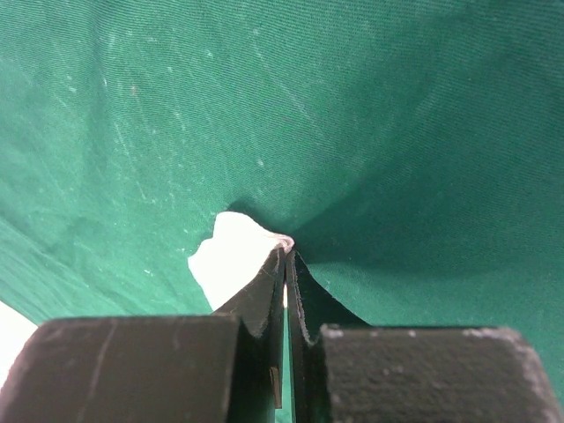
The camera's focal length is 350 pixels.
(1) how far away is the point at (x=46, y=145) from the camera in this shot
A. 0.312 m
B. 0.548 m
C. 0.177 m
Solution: C
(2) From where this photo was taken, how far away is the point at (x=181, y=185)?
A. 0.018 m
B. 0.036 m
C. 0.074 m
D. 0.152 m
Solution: D
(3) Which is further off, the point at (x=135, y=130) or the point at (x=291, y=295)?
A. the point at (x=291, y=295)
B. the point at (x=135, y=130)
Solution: B
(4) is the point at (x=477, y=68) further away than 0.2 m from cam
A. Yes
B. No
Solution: B
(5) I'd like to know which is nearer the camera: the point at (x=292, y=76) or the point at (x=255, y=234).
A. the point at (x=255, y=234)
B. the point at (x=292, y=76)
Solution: B
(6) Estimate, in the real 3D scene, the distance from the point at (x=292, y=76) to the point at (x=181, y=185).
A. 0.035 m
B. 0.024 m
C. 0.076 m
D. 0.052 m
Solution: C
